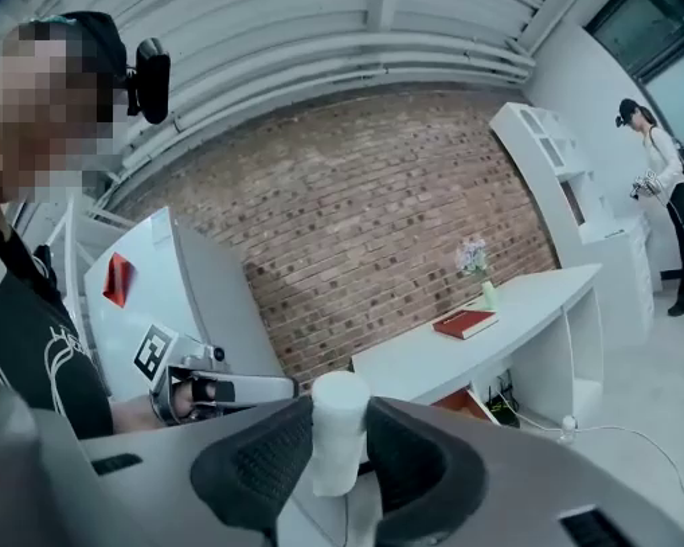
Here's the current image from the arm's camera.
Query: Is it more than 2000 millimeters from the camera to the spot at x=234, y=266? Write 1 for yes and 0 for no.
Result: 0
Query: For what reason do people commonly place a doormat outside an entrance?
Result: A doormat allows people to wipe dirt and moisture from their shoes before entering.
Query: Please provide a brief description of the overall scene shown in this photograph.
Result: The photograph shows an indoor room with a brick wall, white furniture and a pale ceiling with pipes, seen past dark gripper jaws in the foreground. One person in dark clothing stands close by on the left, and another person in a light top and a cap stands farther away on the right.
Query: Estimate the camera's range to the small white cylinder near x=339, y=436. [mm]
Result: approx. 96 millimeters
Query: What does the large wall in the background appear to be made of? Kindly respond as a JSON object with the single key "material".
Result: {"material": "brick"}
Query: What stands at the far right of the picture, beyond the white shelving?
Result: A person wearing a cap.
